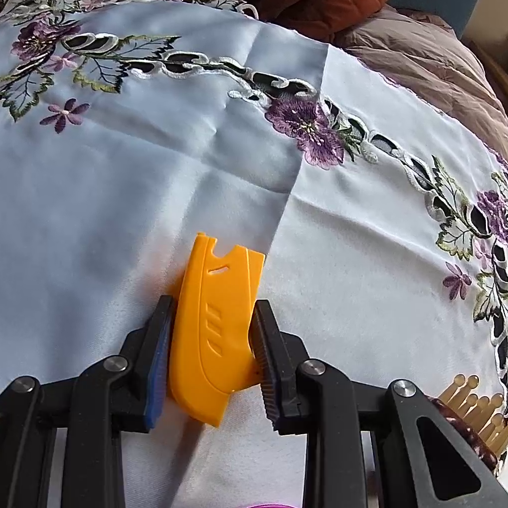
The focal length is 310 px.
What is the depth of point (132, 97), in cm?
17.1
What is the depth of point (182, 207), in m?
0.145
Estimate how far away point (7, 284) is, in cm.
11.0
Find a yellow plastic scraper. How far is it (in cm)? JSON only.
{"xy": [213, 363], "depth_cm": 9.4}
